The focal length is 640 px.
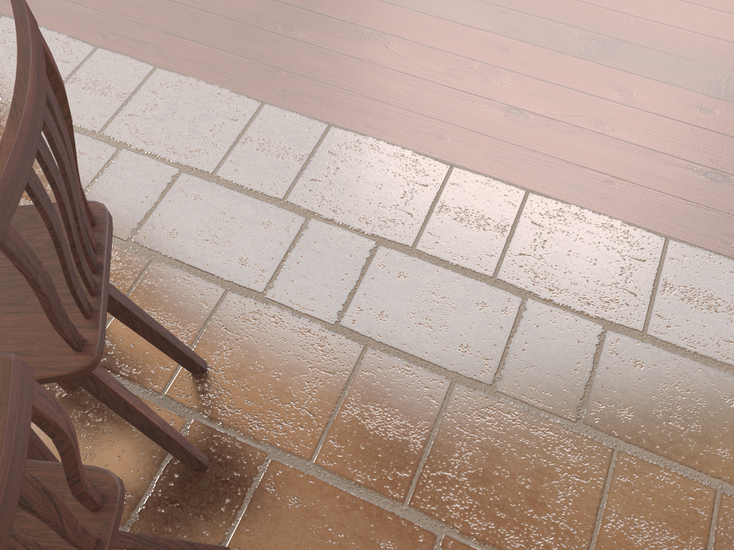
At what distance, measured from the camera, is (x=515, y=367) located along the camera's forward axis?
2.04 meters

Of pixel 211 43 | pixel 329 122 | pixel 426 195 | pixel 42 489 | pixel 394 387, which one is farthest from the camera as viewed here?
pixel 211 43

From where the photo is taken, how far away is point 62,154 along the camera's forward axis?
0.95 meters

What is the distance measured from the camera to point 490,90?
2638mm

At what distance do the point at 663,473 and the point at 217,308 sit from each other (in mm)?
1478

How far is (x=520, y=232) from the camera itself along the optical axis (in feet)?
7.51

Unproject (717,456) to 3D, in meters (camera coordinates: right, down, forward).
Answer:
(1.04, 0.54, 1.90)

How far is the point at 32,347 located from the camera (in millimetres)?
1144

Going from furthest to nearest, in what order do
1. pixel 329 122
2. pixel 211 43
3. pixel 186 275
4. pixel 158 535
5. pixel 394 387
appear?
pixel 211 43
pixel 329 122
pixel 186 275
pixel 394 387
pixel 158 535

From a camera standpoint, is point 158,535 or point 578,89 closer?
point 158,535

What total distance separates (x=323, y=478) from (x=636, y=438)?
37.4 inches

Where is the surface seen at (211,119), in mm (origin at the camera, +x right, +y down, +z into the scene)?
(-624, -624, 2557)

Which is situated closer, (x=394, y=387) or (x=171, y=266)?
(x=394, y=387)

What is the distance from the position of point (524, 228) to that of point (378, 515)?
1119 millimetres

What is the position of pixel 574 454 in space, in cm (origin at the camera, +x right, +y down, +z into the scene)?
(62, 54, 190)

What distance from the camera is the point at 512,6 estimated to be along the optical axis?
2.90m

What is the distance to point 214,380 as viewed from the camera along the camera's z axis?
6.60 feet

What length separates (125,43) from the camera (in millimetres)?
2776

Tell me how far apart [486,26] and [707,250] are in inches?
53.2

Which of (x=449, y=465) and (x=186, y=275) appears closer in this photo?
(x=449, y=465)

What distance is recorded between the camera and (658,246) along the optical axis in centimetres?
226

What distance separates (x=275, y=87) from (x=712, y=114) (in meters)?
1.79

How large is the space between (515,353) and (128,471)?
4.08 ft
